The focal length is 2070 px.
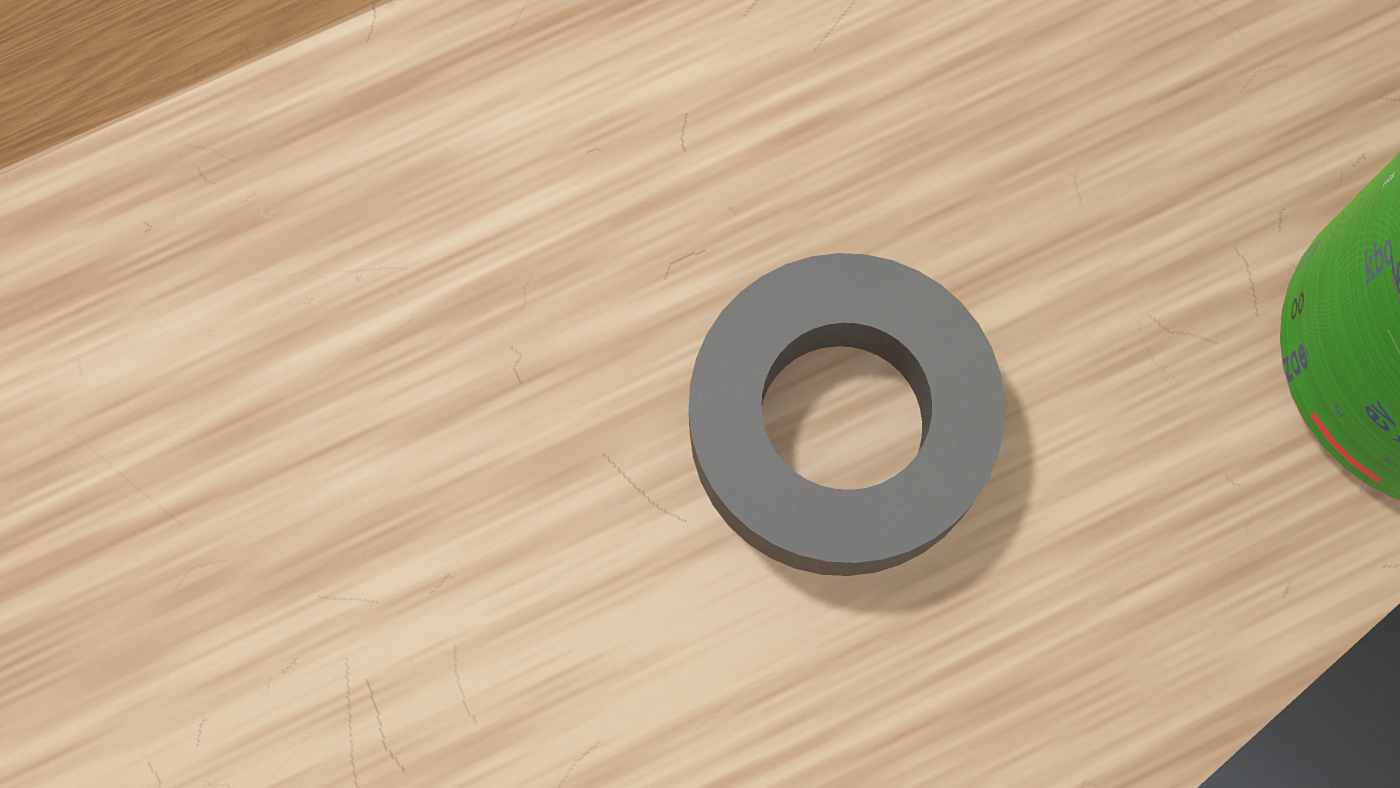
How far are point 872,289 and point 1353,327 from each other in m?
0.088

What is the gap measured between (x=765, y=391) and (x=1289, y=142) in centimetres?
11.9

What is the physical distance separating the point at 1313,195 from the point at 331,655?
21.5 cm

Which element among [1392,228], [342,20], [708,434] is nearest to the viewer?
[1392,228]

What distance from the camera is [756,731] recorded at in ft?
1.294

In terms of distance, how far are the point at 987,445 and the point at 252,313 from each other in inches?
5.79

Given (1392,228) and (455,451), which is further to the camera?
(455,451)

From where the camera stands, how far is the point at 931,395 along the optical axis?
15.30 inches

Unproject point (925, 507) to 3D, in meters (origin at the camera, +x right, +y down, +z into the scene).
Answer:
(0.042, 0.021, 0.384)

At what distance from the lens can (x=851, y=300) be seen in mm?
393

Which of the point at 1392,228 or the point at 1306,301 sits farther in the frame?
the point at 1306,301

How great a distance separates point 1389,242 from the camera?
1.115 ft

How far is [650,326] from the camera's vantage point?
1.350 feet

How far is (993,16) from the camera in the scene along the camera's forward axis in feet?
1.394

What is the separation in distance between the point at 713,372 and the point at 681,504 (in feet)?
0.098

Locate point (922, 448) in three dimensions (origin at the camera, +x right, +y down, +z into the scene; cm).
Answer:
(4.1, 1.0, 38.6)

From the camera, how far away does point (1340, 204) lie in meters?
0.416

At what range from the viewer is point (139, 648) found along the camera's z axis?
1.307 ft

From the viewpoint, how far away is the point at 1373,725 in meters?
0.394

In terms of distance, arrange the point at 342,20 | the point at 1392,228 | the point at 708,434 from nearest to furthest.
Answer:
the point at 1392,228 < the point at 708,434 < the point at 342,20

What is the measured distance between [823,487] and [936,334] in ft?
0.119

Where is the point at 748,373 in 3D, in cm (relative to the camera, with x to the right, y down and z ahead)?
(0.9, -0.4, 39.0)
